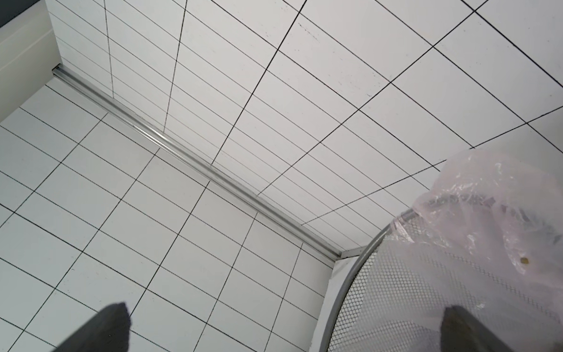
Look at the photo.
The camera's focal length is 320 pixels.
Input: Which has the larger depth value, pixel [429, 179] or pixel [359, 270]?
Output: pixel [429, 179]
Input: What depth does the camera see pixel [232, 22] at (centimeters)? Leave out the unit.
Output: 48.5
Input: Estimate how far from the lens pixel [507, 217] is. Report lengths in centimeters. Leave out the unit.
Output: 20.6
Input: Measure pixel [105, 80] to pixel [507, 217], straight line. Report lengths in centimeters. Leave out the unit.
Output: 90.0
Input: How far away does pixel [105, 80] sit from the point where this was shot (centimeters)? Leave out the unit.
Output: 81.8
